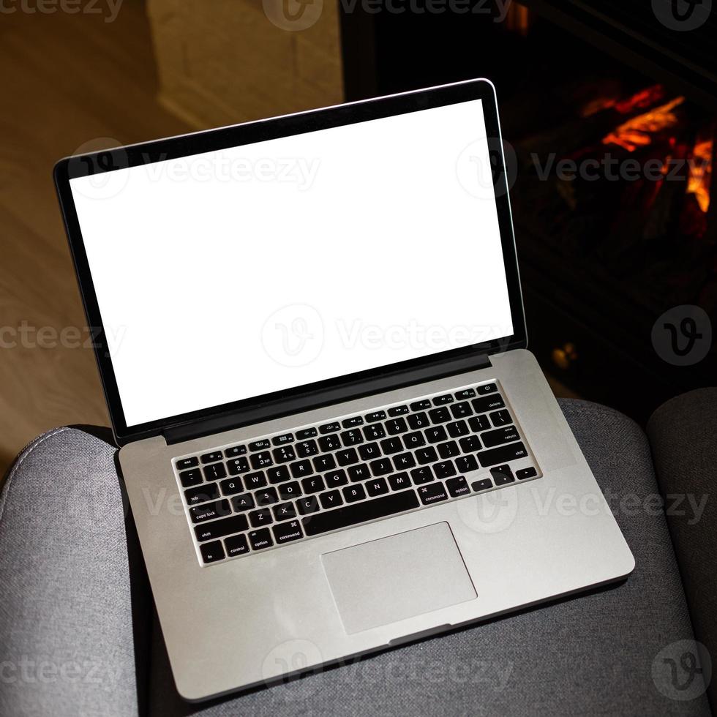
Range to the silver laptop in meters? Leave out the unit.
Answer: 1.40
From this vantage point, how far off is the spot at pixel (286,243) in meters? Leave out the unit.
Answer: 1.37
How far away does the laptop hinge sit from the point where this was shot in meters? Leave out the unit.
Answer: 1.40
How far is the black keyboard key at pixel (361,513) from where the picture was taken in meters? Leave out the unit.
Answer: 1.34
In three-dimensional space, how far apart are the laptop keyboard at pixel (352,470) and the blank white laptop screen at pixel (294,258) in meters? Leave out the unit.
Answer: 0.18
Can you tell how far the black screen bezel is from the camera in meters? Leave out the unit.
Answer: 1.32
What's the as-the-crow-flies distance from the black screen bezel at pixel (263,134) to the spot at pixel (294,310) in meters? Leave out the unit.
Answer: 0.15
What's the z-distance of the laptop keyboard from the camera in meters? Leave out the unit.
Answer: 1.36
